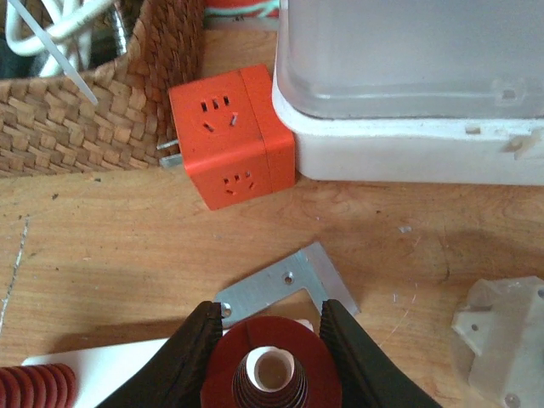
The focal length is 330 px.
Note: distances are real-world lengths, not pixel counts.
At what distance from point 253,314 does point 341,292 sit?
51mm

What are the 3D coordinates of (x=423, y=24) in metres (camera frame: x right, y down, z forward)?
(0.056, -0.064, 0.118)

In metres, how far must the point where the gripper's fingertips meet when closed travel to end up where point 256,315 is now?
0.101

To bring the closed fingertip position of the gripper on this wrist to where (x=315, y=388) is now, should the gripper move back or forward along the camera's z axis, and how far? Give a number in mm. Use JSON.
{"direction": "back", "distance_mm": 26}

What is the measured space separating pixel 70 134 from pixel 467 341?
0.806 ft

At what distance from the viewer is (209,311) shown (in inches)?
3.25

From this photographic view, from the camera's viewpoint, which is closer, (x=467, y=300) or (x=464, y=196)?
(x=467, y=300)

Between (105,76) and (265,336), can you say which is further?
(105,76)

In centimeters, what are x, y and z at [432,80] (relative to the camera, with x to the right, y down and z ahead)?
(6.7, -5.0, 13.5)

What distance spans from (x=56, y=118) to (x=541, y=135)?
24.0 centimetres

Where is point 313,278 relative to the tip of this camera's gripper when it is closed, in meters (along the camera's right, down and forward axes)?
(0.024, 0.010, 0.091)

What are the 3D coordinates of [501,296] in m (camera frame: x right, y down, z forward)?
(0.113, 0.046, 0.158)

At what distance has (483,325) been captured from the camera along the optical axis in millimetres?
167

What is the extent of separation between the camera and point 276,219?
215mm

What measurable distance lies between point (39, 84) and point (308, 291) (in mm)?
172

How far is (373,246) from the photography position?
20.4 cm

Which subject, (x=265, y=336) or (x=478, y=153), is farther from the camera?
(x=478, y=153)

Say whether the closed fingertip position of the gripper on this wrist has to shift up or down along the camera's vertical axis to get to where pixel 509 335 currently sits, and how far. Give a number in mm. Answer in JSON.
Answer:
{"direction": "down", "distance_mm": 28}

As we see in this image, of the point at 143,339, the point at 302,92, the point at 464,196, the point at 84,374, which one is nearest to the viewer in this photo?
the point at 302,92

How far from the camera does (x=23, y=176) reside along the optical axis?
0.228 metres

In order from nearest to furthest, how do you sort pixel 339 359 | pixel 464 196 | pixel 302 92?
pixel 339 359 < pixel 302 92 < pixel 464 196

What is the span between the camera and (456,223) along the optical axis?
0.675ft

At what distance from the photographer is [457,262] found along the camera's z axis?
0.196m

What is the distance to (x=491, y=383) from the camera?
150mm

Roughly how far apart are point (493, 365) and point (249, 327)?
140 mm

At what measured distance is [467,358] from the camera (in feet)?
0.574

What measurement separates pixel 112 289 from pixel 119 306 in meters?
0.012
